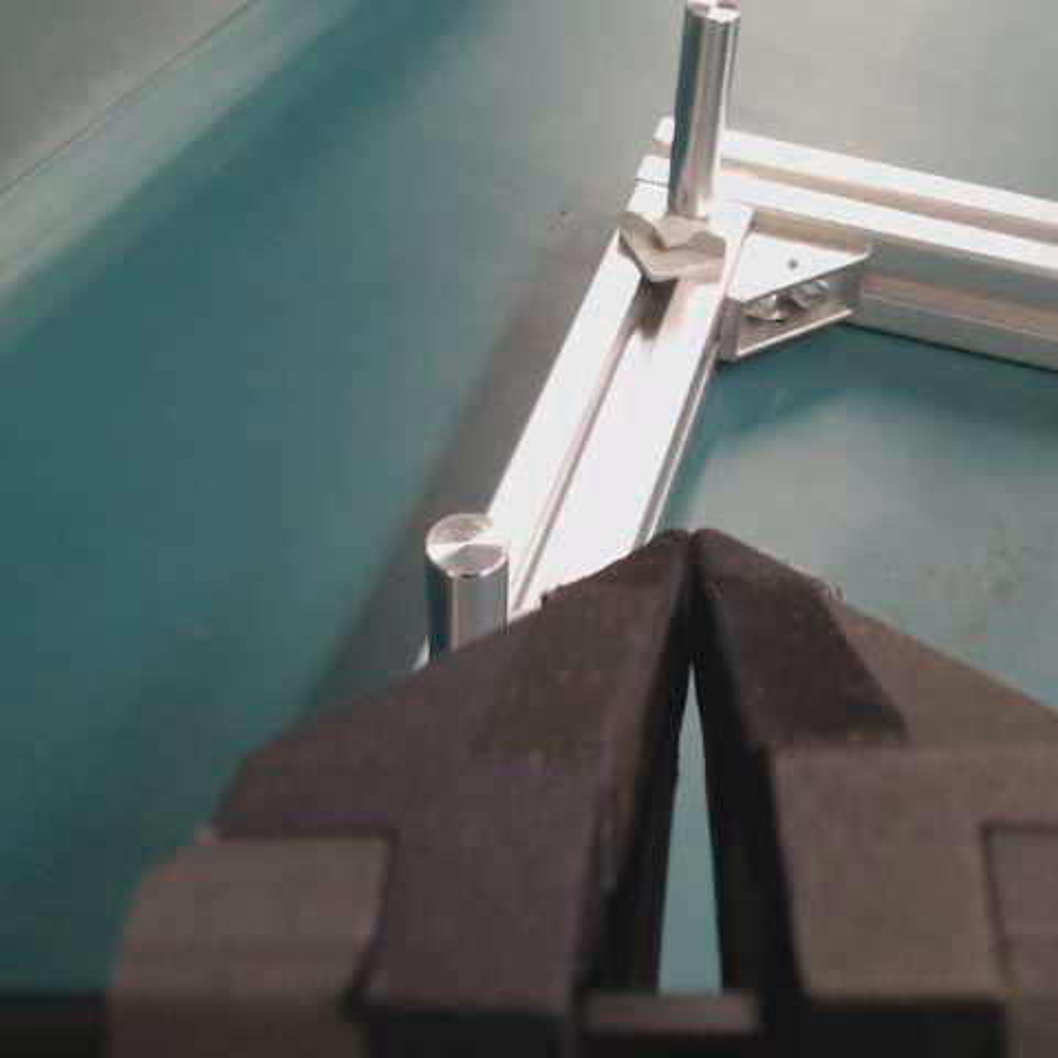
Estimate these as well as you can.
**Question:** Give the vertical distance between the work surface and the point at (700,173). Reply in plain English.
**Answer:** Measured up from the work surface, the point at (700,173) is at 4.4 cm.

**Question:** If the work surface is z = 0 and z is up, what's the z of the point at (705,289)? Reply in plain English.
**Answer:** Measured up from the work surface, the point at (705,289) is at 2.9 cm.

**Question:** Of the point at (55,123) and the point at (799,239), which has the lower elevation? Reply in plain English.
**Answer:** The one that's lower is the point at (55,123).

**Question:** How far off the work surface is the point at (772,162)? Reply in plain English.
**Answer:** Measured up from the work surface, the point at (772,162) is at 2.9 cm.

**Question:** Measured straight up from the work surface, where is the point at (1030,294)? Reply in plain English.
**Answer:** Relative to the work surface, the height of the point at (1030,294) is 2.0 cm.

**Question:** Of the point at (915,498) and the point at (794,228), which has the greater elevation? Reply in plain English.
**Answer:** Of the point at (915,498) and the point at (794,228), the point at (794,228) is higher.

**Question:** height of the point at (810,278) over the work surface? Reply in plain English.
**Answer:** The point at (810,278) is 2.3 cm above the work surface.

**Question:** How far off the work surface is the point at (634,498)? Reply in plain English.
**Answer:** Relative to the work surface, the height of the point at (634,498) is 2.5 cm.

